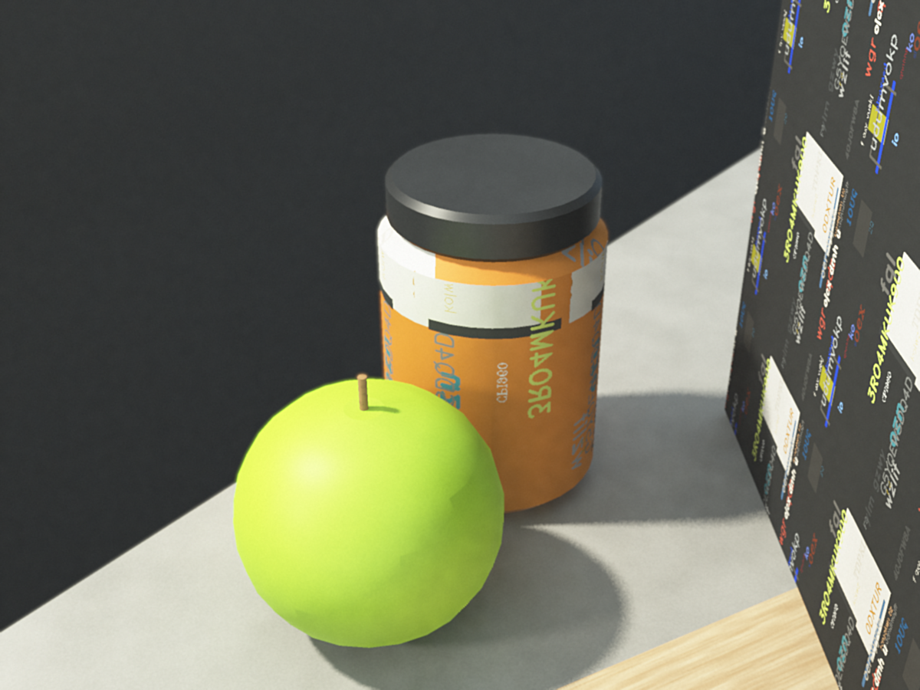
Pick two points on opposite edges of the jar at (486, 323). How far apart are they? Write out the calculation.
Actual size ≈ 6.8 cm
Edges: (382, 323), (601, 323)
Apparent size = 601 - 382 = 219 px
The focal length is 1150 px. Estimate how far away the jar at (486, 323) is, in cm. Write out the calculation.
Distance = focal length · actual size / apparent size = 1150 · 6.8 / 219 = 35.7 cm
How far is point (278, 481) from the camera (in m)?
0.298
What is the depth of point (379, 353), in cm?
83.2
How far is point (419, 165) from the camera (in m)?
0.352
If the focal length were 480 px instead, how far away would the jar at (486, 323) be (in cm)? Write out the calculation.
Distance = focal length · actual size / apparent size = 480 · 6.8 / 219 = 14.9 cm
